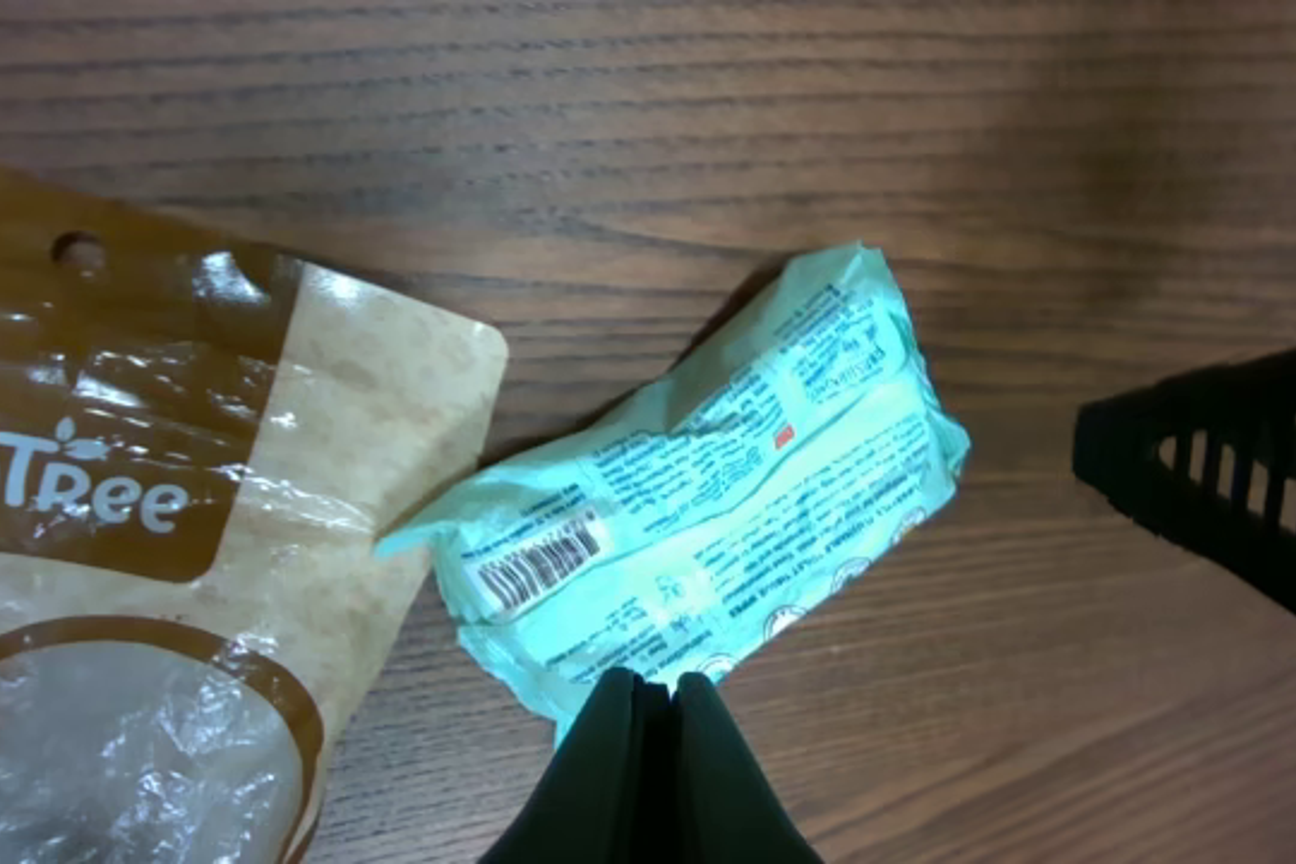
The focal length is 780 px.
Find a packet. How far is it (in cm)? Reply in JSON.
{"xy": [639, 548], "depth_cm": 16.5}
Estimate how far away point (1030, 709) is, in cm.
25.2
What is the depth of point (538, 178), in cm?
16.9
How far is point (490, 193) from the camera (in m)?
0.17
